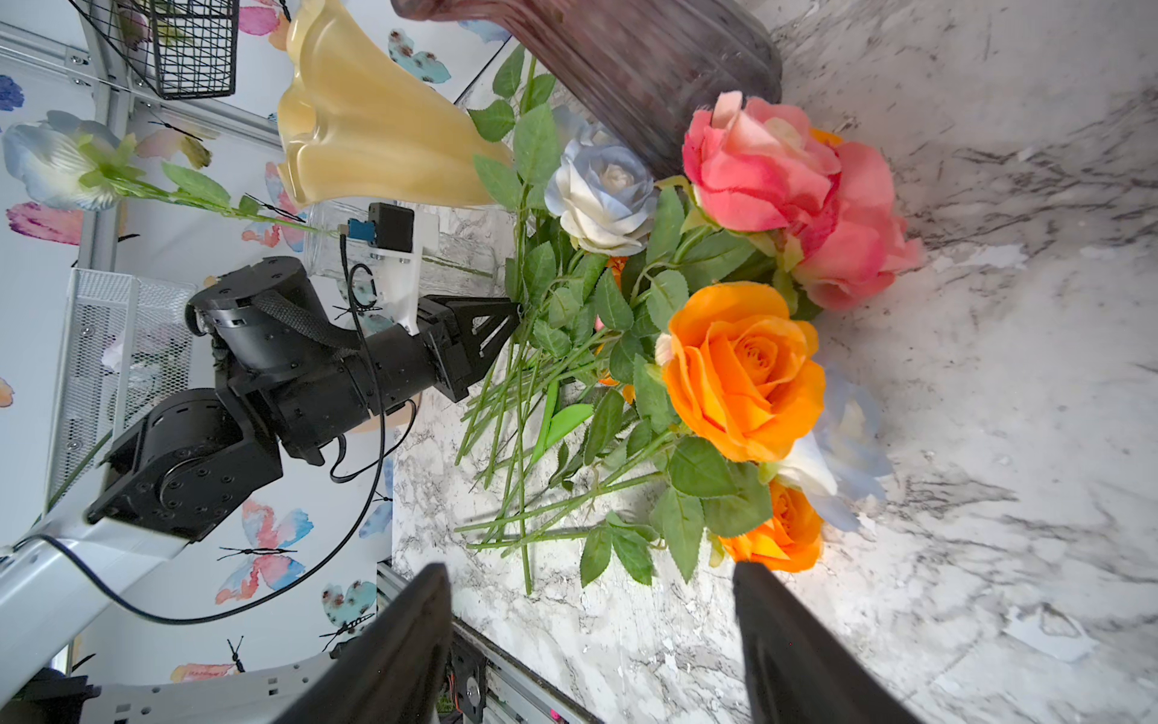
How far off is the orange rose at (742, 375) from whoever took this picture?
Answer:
Approx. 6.7 inches.
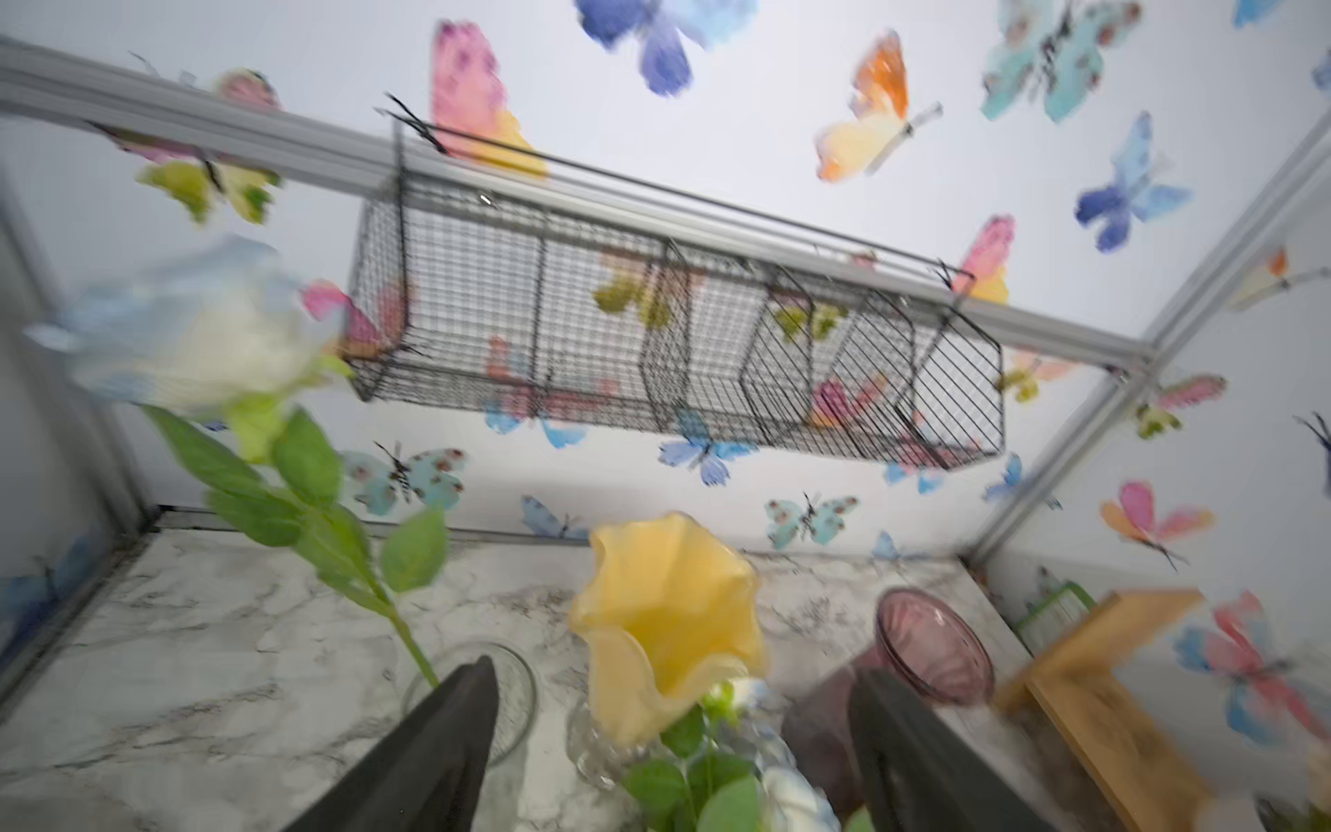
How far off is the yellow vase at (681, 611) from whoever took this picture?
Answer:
Approx. 14.9 inches.
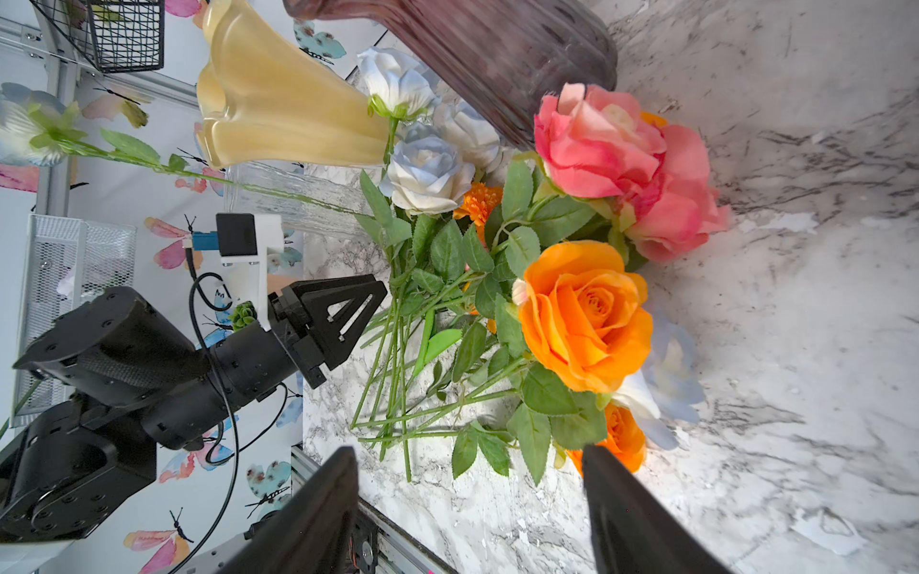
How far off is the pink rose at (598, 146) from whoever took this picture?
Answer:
Approx. 6.7 inches.
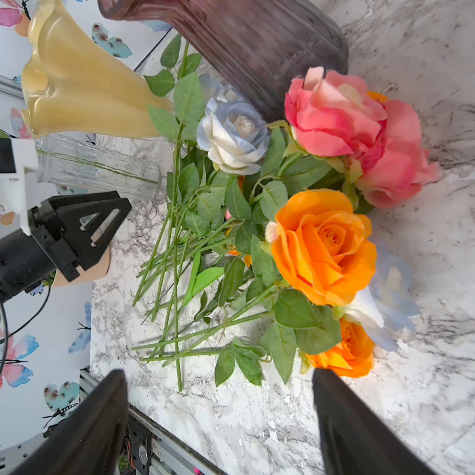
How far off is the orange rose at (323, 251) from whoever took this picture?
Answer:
Approx. 6.9 inches.
